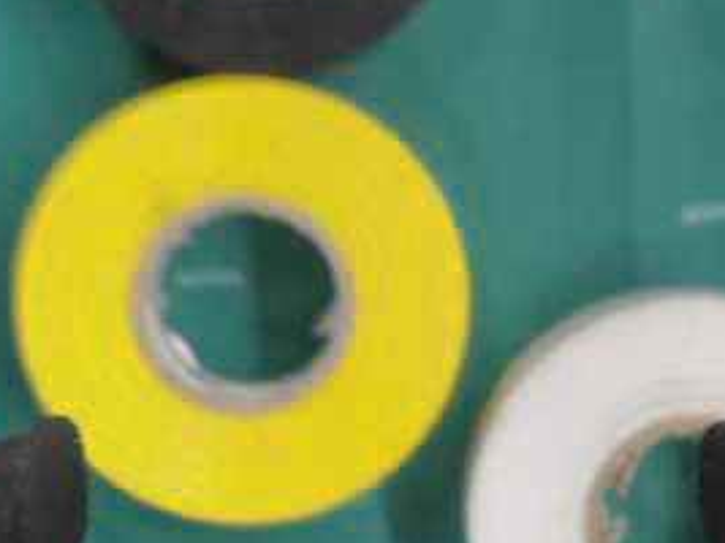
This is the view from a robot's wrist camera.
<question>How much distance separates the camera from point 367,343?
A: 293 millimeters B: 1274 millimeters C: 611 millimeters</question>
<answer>A</answer>
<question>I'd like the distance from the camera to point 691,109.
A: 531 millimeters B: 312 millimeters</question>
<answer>B</answer>
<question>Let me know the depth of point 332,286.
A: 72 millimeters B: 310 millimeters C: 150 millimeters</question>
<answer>B</answer>
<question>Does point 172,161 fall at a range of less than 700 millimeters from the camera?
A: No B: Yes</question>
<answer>B</answer>
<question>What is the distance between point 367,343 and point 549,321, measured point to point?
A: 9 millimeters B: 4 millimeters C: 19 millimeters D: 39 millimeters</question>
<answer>D</answer>
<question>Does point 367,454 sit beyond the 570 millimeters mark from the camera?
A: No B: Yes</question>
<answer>A</answer>
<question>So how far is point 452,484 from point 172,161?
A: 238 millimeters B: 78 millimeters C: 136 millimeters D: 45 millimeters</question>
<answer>B</answer>
